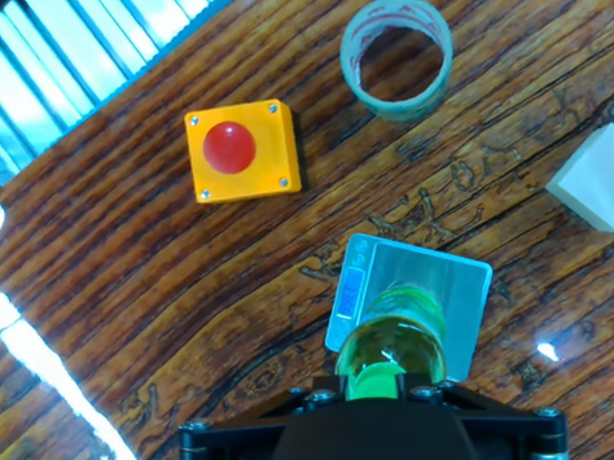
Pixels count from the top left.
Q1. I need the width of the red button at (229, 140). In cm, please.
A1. 3.7 cm wide.

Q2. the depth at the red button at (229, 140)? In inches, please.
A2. Looks like 17.4 in.

